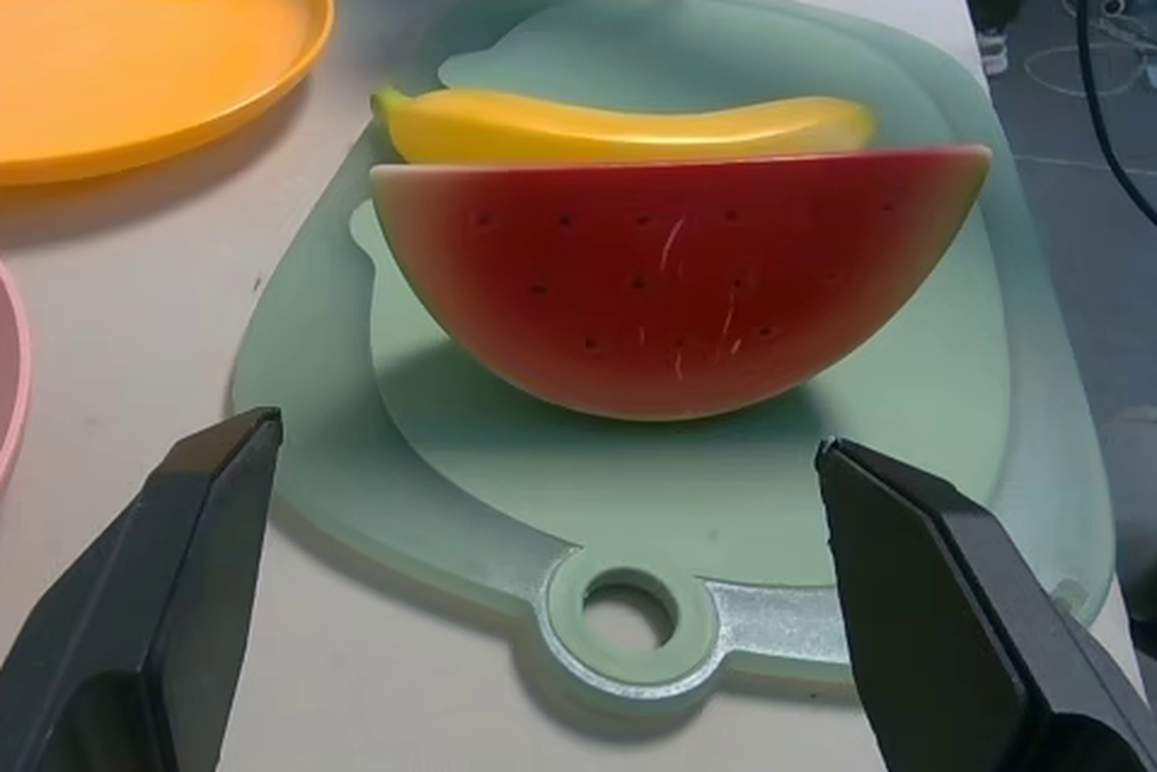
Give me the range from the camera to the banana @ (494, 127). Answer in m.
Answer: ~0.272 meters
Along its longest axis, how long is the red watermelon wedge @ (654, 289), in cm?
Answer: ~10.6 centimeters
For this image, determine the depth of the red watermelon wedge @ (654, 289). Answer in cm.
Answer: ~19.3 centimeters
